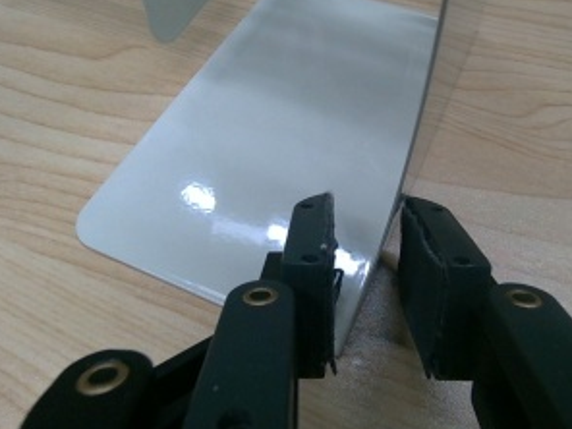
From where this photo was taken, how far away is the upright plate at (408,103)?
14 cm

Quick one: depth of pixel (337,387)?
10 cm

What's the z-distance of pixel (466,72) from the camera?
15 cm

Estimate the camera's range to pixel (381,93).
14 cm

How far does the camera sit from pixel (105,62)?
17 cm

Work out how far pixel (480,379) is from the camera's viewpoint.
7 cm

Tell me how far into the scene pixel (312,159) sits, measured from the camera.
13 cm

